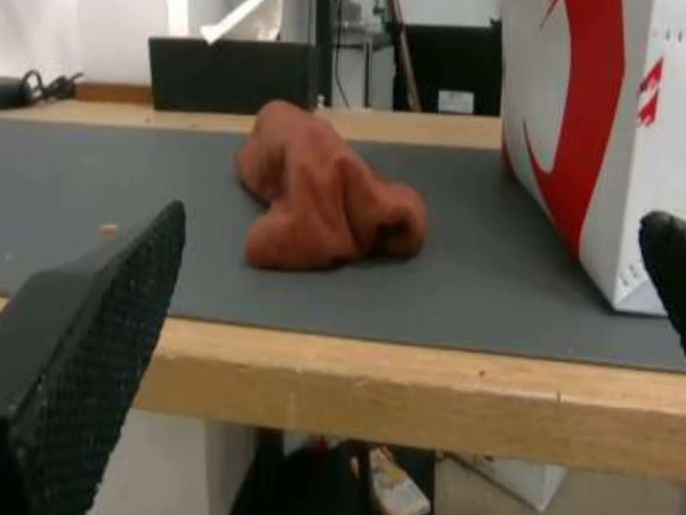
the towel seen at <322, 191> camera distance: 313 mm.
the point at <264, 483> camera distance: 1292 mm.
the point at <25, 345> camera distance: 81 mm.
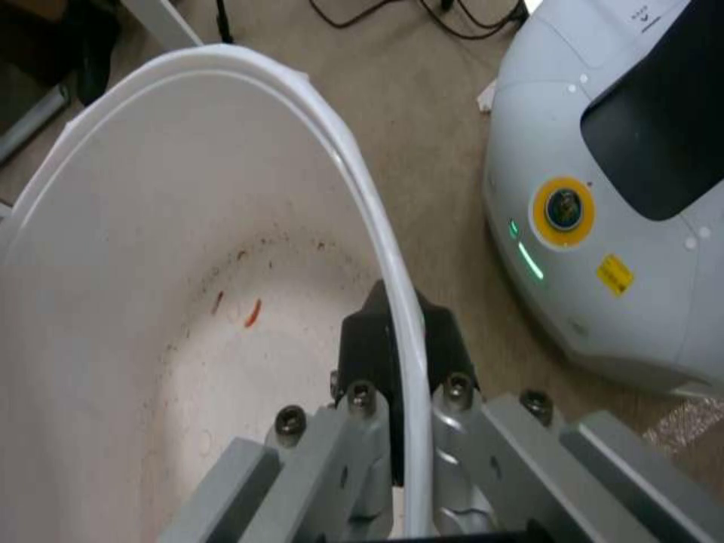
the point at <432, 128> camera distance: 887 mm.
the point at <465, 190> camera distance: 832 mm.
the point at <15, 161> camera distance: 1354 mm.
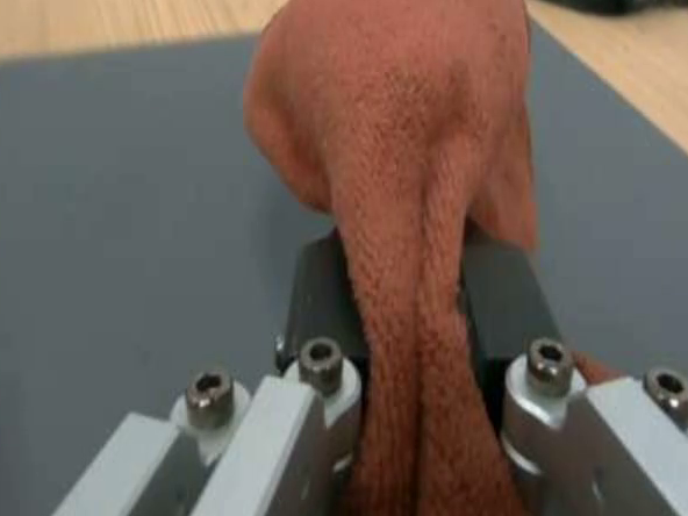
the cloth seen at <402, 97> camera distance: 115 mm.
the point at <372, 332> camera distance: 101 mm.
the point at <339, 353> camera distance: 95 mm.
